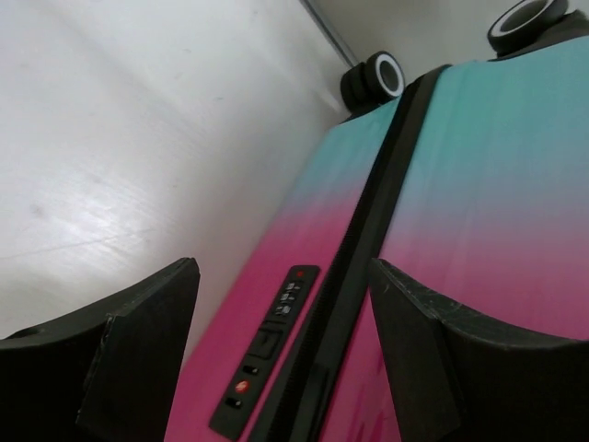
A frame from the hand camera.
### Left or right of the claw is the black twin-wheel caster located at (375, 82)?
right

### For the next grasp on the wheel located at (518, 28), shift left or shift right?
right

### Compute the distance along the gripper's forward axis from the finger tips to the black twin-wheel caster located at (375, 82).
265mm

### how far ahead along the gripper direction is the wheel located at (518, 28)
224mm

